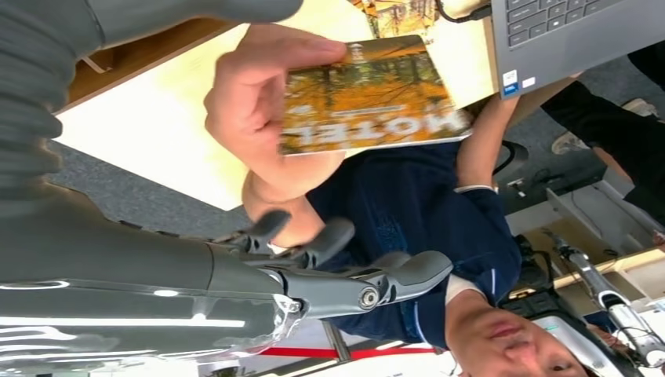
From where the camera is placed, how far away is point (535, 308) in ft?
4.970

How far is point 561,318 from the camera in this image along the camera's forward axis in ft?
4.860
